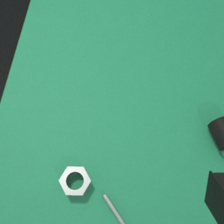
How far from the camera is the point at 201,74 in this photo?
0.474m

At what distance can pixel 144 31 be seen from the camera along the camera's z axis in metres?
0.502

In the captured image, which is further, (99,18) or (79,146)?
(99,18)

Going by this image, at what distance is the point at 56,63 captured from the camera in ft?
1.538

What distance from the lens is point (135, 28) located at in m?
0.504

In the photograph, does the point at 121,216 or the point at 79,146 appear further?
the point at 79,146

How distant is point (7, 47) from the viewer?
156.8cm

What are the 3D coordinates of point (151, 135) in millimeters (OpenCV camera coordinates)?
(61, 36, 430)

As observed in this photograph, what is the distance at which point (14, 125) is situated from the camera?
42.4cm

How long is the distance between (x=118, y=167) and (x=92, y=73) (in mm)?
163

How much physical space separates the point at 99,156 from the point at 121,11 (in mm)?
276

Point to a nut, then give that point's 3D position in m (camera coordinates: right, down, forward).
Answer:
(70, 172), at (-0.057, 0.086, 0.384)

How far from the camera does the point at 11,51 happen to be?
5.116 ft

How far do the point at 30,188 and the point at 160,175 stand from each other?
189 mm

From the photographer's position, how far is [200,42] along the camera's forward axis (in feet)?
1.636

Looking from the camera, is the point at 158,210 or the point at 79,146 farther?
the point at 79,146

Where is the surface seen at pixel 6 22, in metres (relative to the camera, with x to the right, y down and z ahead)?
(-0.638, -0.541, 1.634)

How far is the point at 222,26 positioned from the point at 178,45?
93mm
